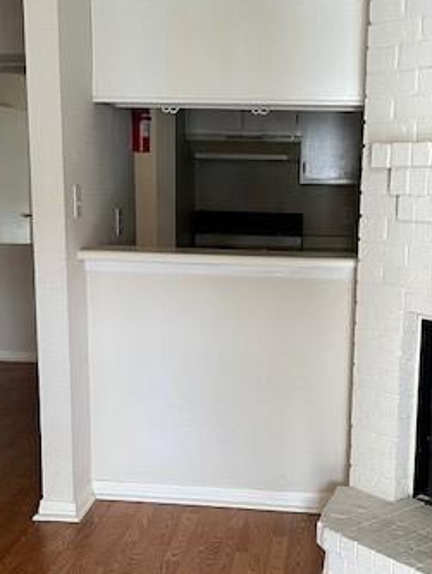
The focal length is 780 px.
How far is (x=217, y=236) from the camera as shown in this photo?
19.9 ft

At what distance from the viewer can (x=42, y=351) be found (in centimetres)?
303

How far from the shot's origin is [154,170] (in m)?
4.53

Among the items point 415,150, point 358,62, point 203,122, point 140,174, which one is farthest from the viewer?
point 203,122

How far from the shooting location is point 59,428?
3.04 m

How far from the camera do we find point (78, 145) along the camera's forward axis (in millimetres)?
3073

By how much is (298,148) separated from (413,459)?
347cm

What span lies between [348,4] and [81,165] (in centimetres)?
119

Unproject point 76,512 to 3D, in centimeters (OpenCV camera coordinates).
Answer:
(-56, 90, 308)

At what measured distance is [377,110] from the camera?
2663 millimetres

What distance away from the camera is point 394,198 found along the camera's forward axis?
8.53 feet

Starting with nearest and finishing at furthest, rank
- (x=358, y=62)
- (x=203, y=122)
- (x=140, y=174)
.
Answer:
(x=358, y=62) < (x=140, y=174) < (x=203, y=122)

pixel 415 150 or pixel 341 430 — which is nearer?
pixel 415 150

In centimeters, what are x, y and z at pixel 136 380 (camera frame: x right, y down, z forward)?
(-33, 39, 322)

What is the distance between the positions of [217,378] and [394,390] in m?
0.79

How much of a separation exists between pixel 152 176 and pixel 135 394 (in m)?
1.68

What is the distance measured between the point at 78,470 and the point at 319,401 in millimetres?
1005

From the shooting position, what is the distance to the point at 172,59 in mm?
3175

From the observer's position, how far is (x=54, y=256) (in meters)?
2.97

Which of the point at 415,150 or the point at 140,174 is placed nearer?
the point at 415,150

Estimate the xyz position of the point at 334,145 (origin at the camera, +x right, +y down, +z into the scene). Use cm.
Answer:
(87, -103, 574)

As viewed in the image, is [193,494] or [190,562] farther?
[193,494]

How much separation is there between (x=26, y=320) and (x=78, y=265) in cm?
296
